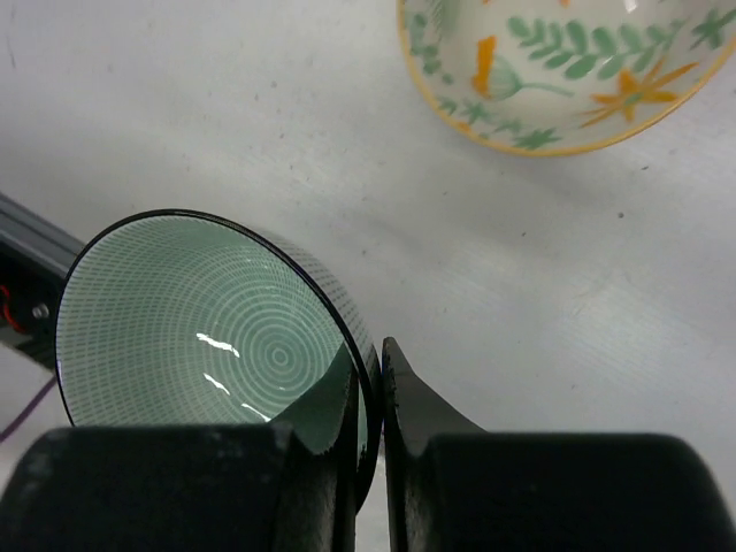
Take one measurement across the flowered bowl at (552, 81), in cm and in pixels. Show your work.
Actual span ≈ 10.1 cm
Edge pixels: (412, 78), (708, 78)
Span in pixels = 708 - 412 = 296 px
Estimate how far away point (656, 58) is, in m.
0.174
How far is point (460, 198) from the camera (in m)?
0.269
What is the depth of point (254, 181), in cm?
31.0
